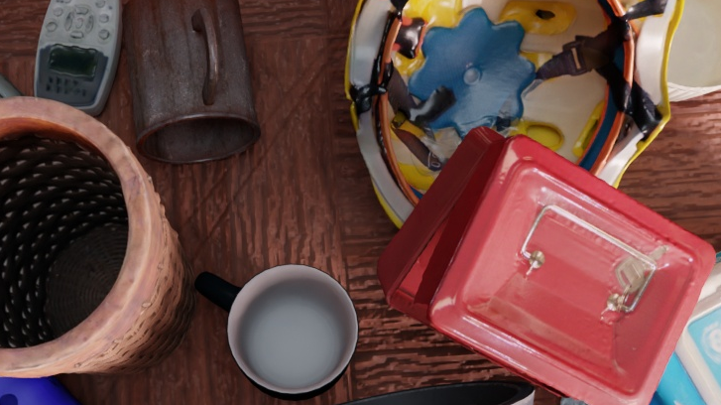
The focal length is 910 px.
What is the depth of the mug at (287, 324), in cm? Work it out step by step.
Edges: (197, 291), (346, 291)
Physical size: about 10.3 cm
Apparent size = 346 - 197 = 149 px
Depth = focal length * physical size / apparent size = 910 * 10.3 / 149 = 62.9 cm
